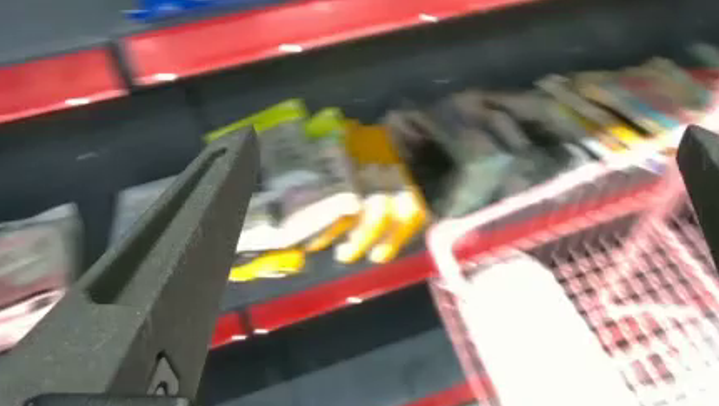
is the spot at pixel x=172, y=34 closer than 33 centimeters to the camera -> No
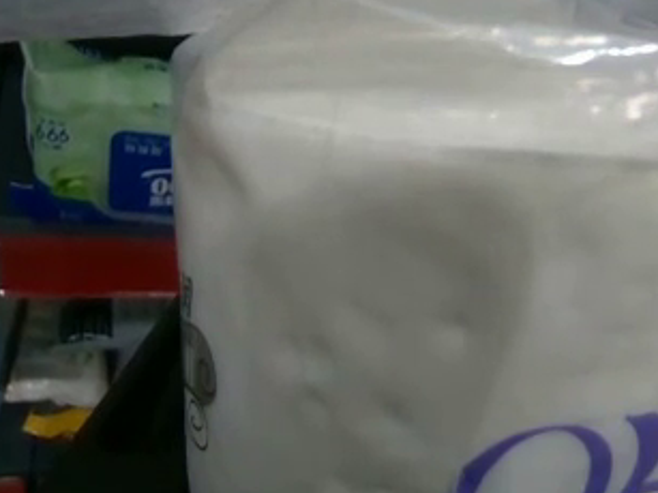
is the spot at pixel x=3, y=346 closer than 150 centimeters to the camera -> Yes
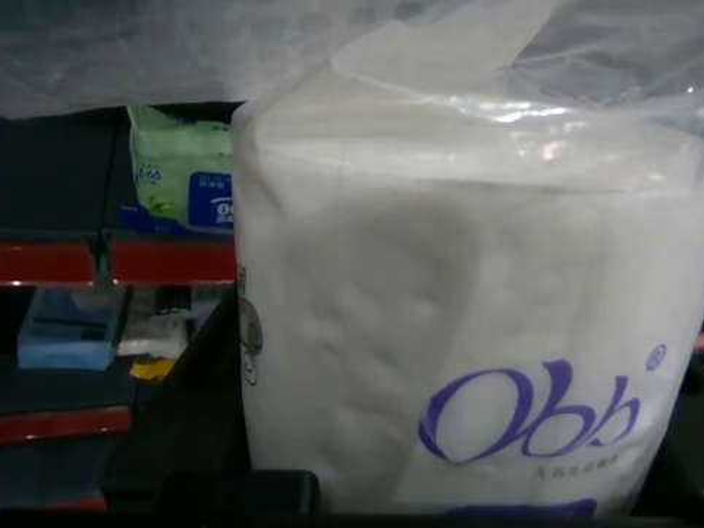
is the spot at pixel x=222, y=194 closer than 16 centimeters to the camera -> No
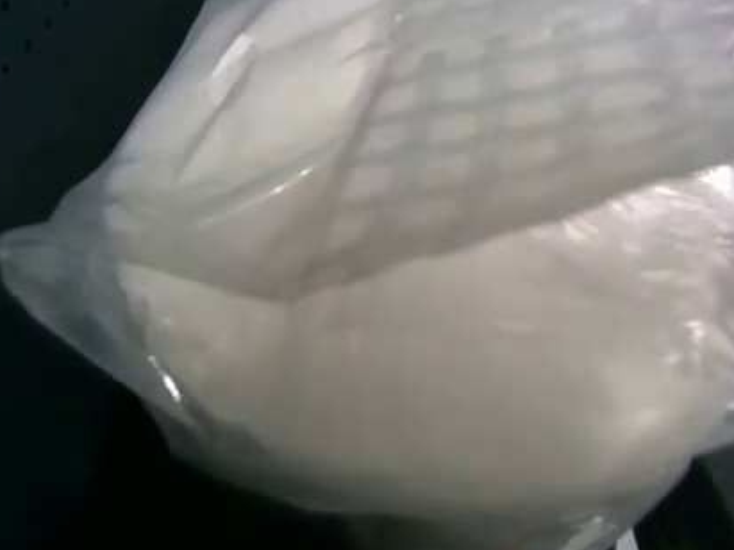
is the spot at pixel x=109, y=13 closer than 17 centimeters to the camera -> No
